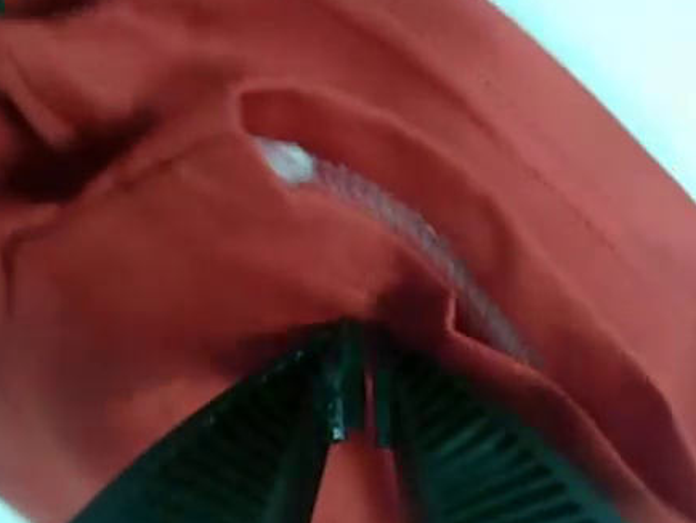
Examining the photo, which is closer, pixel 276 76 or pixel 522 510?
pixel 522 510

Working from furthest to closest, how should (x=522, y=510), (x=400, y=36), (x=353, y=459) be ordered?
1. (x=353, y=459)
2. (x=400, y=36)
3. (x=522, y=510)

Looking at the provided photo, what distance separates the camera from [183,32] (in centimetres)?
11.1

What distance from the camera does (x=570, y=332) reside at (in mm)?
122

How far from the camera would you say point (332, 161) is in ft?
0.391

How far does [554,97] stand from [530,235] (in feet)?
0.075

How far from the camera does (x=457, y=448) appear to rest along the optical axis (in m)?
0.098

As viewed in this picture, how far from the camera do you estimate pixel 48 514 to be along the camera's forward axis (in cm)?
12.8

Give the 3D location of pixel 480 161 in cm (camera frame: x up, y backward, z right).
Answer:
(1.6, -11.5, 2.1)

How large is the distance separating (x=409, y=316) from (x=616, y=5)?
66mm

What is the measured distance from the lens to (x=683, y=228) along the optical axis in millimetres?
122

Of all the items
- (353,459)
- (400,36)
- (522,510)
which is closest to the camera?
(522,510)

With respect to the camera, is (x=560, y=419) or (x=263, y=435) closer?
(x=263, y=435)

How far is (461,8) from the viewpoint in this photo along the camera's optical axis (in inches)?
4.35

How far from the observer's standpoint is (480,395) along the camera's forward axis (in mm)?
109

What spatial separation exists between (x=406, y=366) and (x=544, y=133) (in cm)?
4.4

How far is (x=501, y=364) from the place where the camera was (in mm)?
123

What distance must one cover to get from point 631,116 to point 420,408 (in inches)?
2.64

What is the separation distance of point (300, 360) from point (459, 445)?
0.105ft

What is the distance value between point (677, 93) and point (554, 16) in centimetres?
2.7

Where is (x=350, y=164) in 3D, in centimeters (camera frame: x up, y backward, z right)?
(1.6, -11.9, 0.0)

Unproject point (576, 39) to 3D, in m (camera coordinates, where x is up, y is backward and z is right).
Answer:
(0.040, -0.126, 0.041)

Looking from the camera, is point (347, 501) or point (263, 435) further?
point (347, 501)
